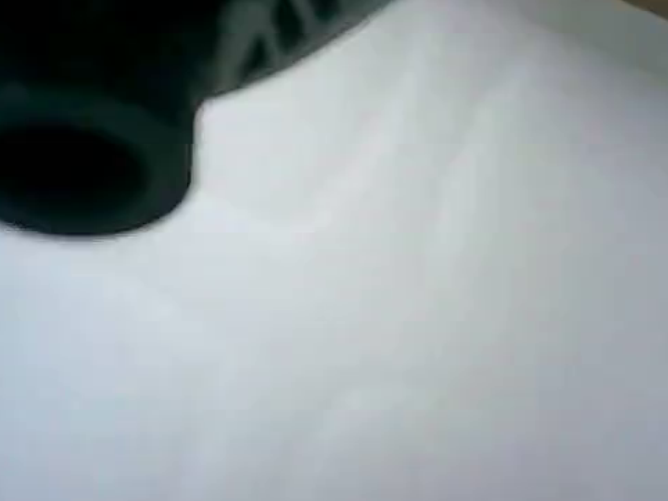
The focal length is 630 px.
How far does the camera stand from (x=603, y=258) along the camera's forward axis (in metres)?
0.257

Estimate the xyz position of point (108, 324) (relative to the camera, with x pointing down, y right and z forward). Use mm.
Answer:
(29, -86, 244)

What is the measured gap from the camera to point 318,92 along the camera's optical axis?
9.77 inches

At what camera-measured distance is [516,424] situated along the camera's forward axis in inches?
10.07

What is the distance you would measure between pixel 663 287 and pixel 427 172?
11.0 cm

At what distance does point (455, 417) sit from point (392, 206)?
0.294ft

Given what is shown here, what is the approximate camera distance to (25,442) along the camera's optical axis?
24.2 centimetres

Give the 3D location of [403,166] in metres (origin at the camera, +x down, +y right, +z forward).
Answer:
(-0.033, 0.028, 0.251)

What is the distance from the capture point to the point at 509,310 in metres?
0.255

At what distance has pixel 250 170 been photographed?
24.7 cm

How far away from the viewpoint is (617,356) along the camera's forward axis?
0.848 feet

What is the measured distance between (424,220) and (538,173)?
50 millimetres

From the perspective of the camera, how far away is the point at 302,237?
249 mm

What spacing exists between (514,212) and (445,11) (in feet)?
0.276

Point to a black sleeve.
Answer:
(61,152)
